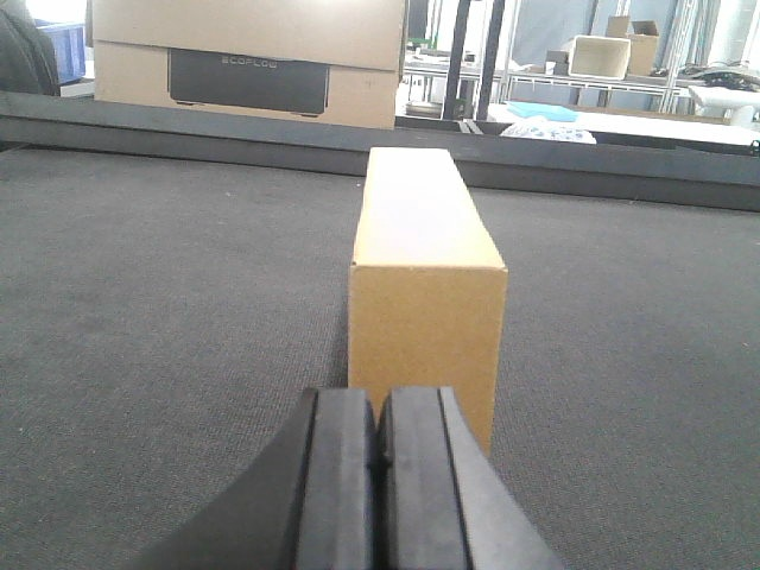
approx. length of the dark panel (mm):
256
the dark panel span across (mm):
78
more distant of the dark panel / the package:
dark panel
